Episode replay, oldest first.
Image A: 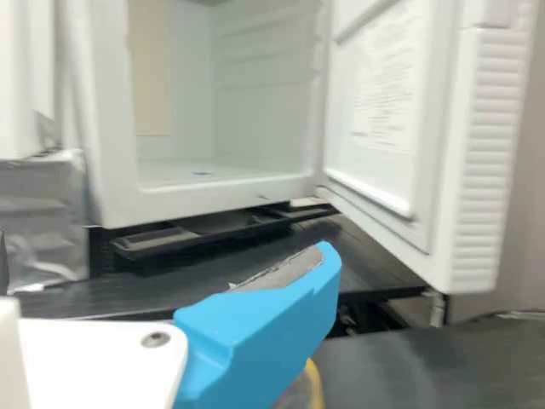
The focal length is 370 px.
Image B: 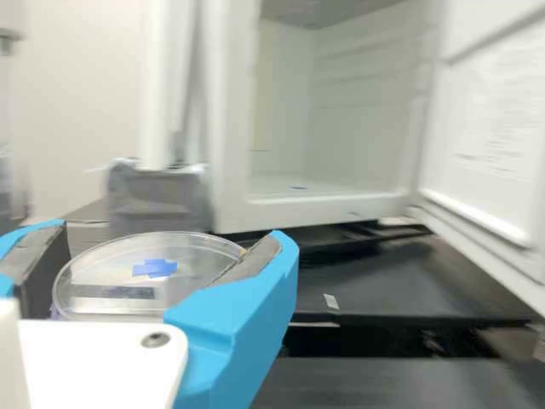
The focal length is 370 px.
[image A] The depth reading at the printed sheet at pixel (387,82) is 33 centimeters.
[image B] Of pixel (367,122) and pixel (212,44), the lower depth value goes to pixel (212,44).
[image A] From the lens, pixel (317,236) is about 48 centimeters away.
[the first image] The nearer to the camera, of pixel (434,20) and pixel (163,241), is pixel (434,20).
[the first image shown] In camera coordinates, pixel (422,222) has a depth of 27 centimeters.
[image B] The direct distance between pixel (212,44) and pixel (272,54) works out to 33 centimeters.
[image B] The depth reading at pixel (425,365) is 25 centimeters.
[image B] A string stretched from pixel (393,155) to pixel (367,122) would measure 8 centimeters.
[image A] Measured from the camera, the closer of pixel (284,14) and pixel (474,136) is pixel (474,136).
